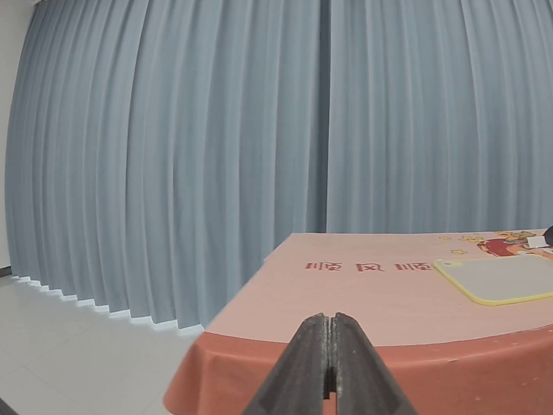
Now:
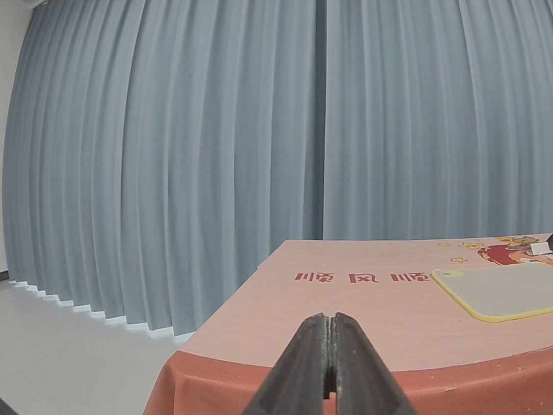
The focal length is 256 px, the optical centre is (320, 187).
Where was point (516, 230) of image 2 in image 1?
[515, 226]
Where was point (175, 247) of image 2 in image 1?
[180, 241]
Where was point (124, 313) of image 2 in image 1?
[129, 307]
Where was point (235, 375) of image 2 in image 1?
[261, 351]
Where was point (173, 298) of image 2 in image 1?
[177, 291]
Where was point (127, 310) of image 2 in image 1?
[131, 303]
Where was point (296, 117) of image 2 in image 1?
[300, 114]
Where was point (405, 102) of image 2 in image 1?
[408, 100]
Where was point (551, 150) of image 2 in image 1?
[550, 148]
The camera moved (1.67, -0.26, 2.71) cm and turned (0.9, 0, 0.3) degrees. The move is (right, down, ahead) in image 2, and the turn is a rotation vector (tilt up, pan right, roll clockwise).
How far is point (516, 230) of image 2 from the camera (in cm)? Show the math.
In image 1: (515, 226)
Lens distortion: too large to triangulate
Depth ≈ 120.9 cm
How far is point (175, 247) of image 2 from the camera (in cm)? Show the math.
In image 1: (180, 241)
Lens distortion: too large to triangulate
Depth ≈ 130.1 cm
